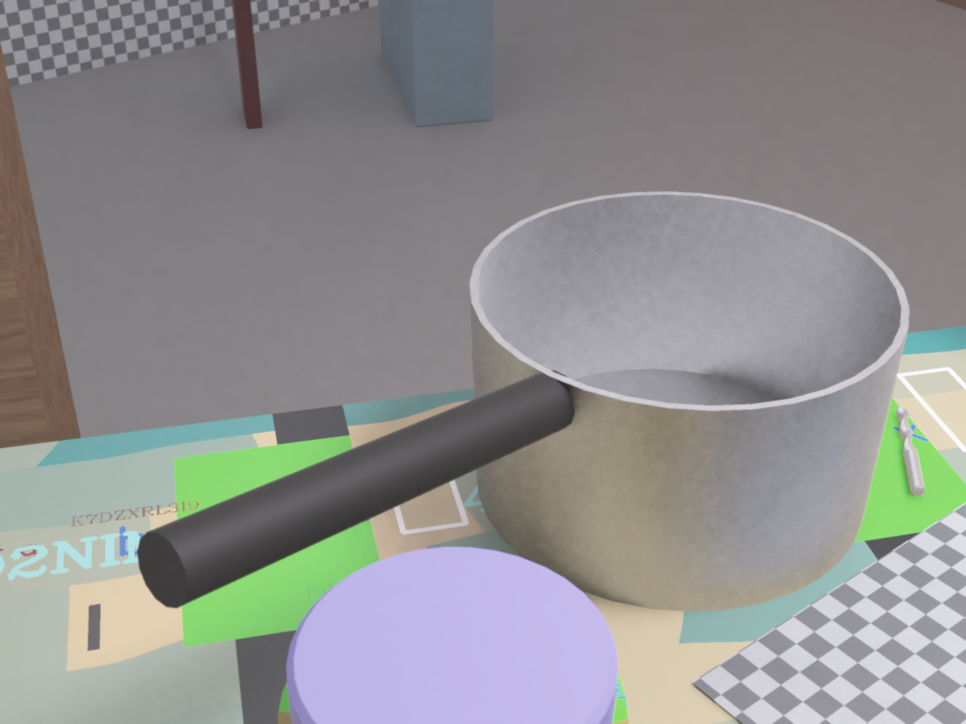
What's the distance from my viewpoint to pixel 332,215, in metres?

about 2.53 m

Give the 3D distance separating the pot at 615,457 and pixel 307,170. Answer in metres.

about 2.30 m

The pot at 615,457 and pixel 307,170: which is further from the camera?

pixel 307,170

